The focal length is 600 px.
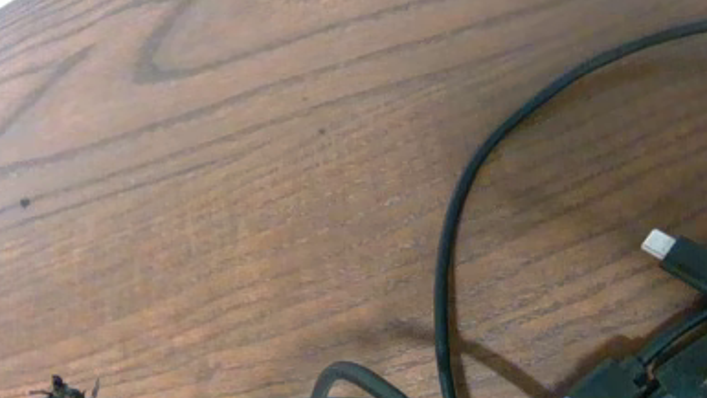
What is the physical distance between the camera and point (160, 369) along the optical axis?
254 millimetres

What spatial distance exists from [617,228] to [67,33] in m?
0.312

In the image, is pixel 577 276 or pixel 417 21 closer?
pixel 577 276

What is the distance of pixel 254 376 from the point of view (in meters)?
0.231

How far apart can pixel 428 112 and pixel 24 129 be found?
243 mm

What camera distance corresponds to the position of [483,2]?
227 millimetres

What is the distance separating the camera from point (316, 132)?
0.248m

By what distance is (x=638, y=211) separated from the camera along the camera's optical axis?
0.182m

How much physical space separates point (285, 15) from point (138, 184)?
10.6cm

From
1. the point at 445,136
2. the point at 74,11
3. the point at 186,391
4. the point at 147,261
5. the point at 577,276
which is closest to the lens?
the point at 577,276

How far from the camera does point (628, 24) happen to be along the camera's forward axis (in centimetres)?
19.9

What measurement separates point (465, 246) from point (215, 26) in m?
0.169

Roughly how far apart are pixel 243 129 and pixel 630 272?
16.9cm

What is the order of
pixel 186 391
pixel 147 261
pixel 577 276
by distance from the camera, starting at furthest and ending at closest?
pixel 147 261
pixel 186 391
pixel 577 276

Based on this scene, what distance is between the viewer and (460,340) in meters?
0.198

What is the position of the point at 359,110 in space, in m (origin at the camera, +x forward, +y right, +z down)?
(0.241, 0.003, -0.035)

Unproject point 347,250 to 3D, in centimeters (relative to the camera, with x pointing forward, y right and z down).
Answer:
(22.7, -0.2, 2.0)

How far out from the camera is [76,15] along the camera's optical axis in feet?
1.143

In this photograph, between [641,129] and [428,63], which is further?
[428,63]

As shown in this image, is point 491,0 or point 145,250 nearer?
point 491,0

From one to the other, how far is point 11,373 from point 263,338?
151mm

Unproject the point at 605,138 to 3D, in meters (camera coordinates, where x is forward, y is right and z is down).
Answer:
(0.193, 0.083, -0.020)

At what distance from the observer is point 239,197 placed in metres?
0.258
